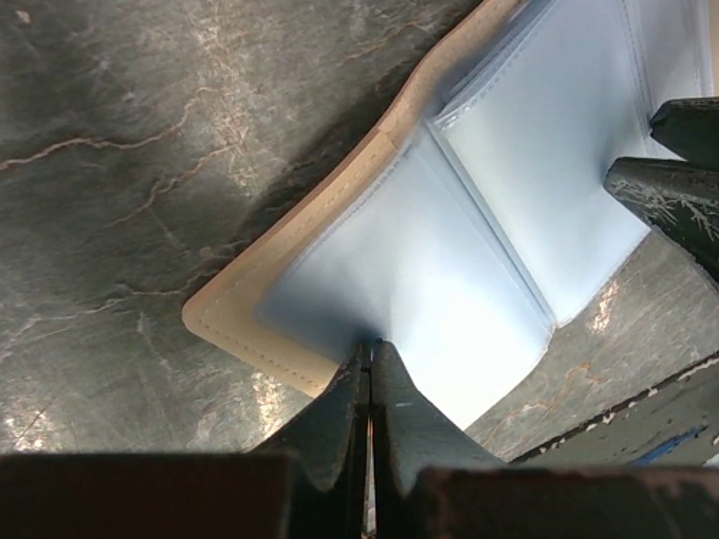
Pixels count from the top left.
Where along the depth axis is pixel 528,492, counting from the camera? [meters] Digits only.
0.032

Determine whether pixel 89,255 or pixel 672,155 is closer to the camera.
pixel 89,255

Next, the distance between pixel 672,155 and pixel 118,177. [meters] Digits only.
0.155

